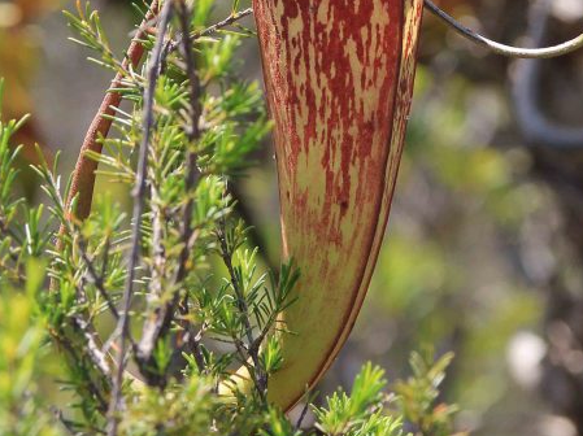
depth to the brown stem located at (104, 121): 439mm
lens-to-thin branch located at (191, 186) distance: 384mm
